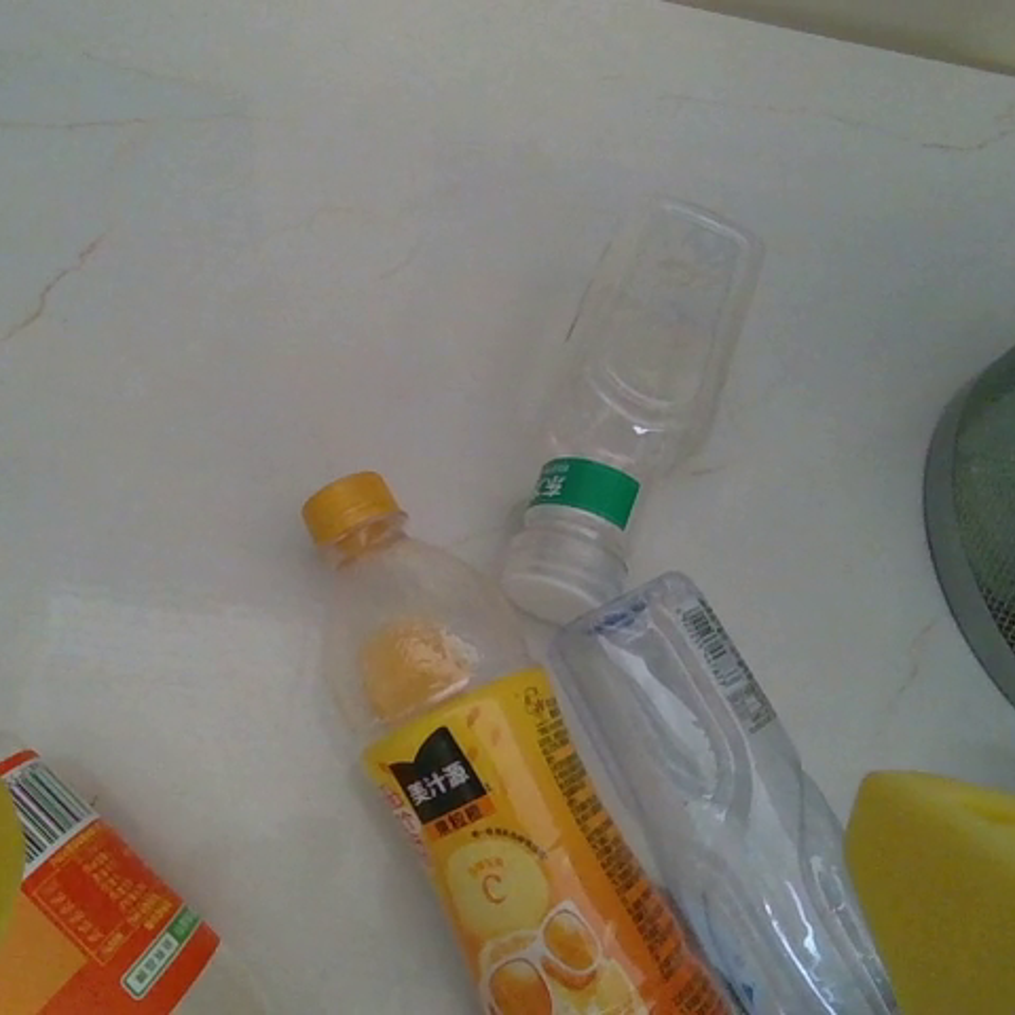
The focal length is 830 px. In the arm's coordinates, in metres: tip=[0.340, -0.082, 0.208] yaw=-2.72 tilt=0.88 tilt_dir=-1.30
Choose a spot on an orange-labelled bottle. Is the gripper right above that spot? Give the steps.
Orange-labelled bottle: pixel (91, 920)
Spot straight below the gripper: (331, 854)
Error right in the image ≈ -0.065 m
Error up in the image ≈ -0.017 m
Image right, in the arm's axes = (cos(yaw), sin(yaw)) = (cos(-2.72), sin(-2.72)) = (-0.912, -0.409)
Image up, in the arm's axes = (-sin(yaw), cos(yaw)) = (0.409, -0.912)
Move = error right · image right + error up · image up = -0.065 · (-0.912, -0.409) + (-0.017) · (0.409, -0.912) = (0.052, 0.042) m
New position = tip + move = (0.340, -0.082) + (0.052, 0.042) = (0.392, -0.040) m
Distance to move = √(0.052² + 0.042²) = 0.067 m
Lined up (within 0.02 m)? 0.067 ≥ 0.02, so no
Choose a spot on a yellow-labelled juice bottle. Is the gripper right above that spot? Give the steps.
Yellow-labelled juice bottle: pixel (493, 815)
Spot straight below the gripper: (331, 854)
Error right in the image ≈ 0.040 m
Error up in the image ≈ 0.008 m
Image right, in the arm's axes = (cos(yaw), sin(yaw)) = (cos(-2.72), sin(-2.72)) = (-0.912, -0.409)
Image up, in the arm's axes = (-sin(yaw), cos(yaw)) = (0.409, -0.912)
Move = error right · image right + error up · image up = 0.040 · (-0.912, -0.409) + 0.008 · (0.409, -0.912) = (-0.033, -0.024) m
New position = tip + move = (0.340, -0.082) + (-0.033, -0.024) = (0.307, -0.106) m
Distance to move = √((-0.033)² + (-0.024)²) = 0.041 m
Lined up (within 0.02 m)? 0.041 ≥ 0.02, so no
